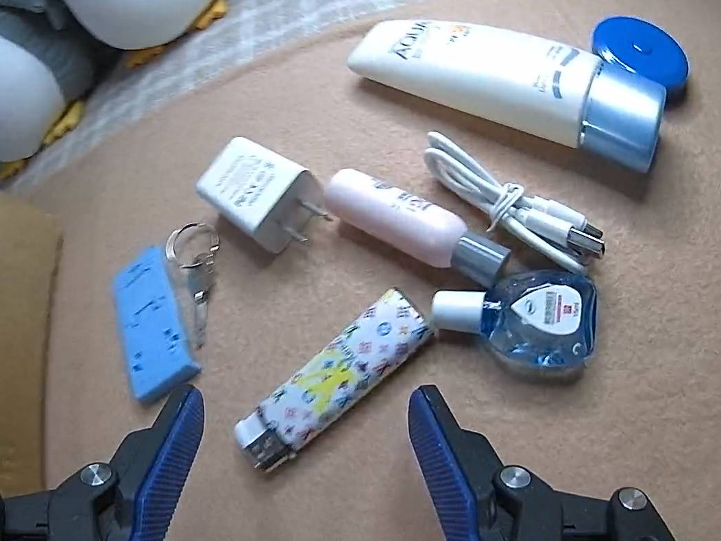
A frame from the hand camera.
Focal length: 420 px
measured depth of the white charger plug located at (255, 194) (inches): 6.8
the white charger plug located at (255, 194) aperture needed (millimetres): 36
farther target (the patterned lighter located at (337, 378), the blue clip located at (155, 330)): blue clip
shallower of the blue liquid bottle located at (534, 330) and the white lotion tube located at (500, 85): blue liquid bottle
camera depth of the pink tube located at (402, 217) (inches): 5.7
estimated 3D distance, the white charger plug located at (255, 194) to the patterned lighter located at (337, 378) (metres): 0.082
